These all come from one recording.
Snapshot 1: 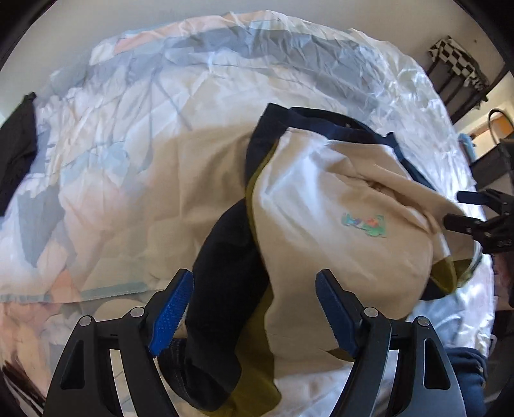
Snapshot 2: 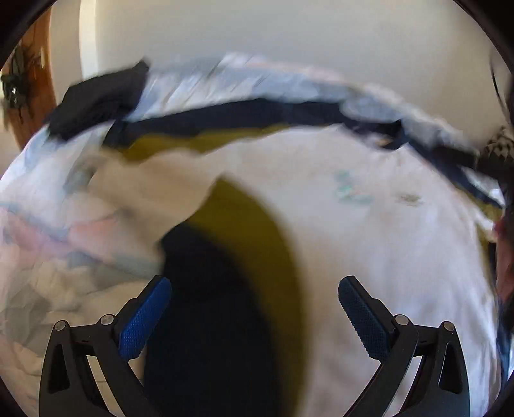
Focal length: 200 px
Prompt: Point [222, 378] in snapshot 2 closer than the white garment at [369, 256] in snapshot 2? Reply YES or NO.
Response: YES.

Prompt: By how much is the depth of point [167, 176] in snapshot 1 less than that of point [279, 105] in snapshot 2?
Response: 4.7 centimetres.

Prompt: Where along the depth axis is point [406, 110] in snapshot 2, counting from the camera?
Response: Approx. 31.3 centimetres.

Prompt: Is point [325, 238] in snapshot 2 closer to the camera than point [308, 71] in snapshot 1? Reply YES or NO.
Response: YES.

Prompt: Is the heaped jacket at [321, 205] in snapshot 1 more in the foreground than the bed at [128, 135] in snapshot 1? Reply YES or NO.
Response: YES.

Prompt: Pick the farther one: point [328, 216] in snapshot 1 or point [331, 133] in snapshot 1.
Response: Point [331, 133] in snapshot 1.

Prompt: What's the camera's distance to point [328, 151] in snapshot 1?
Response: Approx. 18.7 centimetres.

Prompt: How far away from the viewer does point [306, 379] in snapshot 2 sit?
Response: Approx. 9.4 centimetres.

